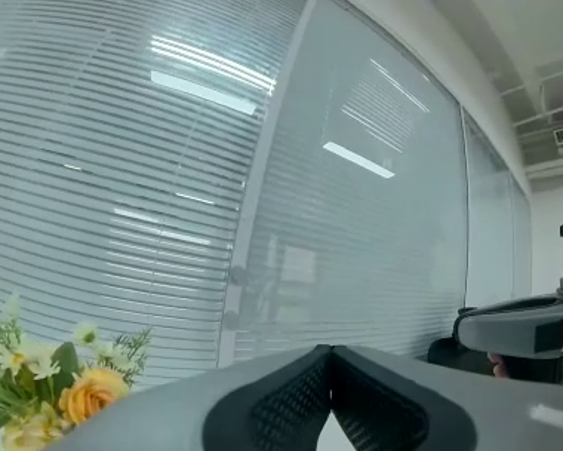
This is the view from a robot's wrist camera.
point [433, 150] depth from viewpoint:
82.1 cm
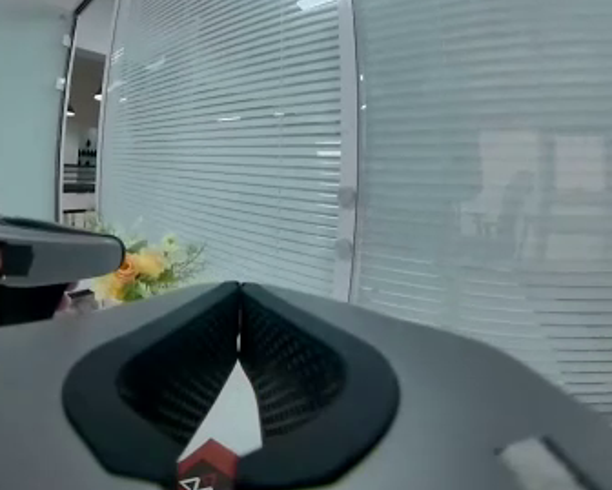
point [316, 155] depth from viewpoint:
51.5 cm
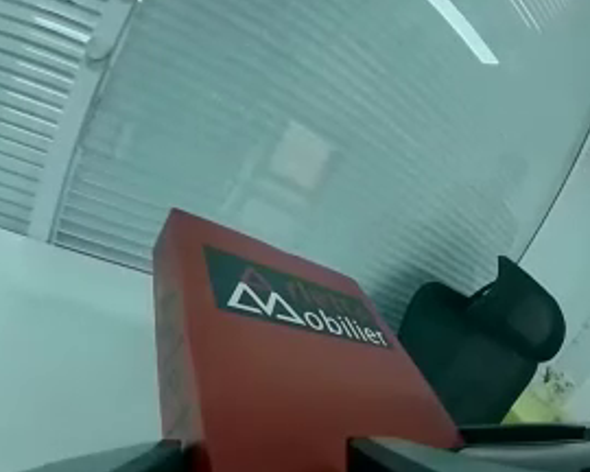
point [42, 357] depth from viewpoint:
23.8 cm
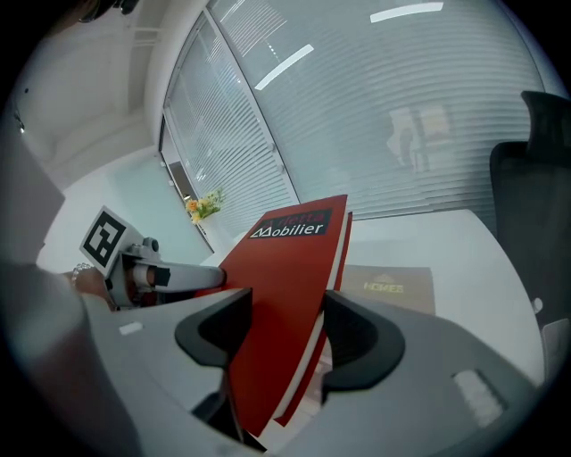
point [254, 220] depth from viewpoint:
84.9 cm
